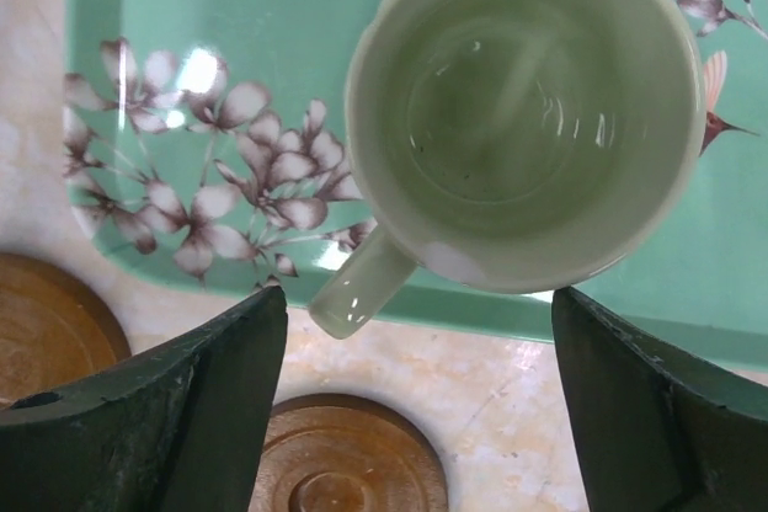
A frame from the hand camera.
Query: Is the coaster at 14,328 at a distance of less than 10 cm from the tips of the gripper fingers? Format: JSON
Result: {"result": false}
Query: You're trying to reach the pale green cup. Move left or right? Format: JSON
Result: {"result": "right"}
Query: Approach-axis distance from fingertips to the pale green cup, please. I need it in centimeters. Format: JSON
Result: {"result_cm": 5}
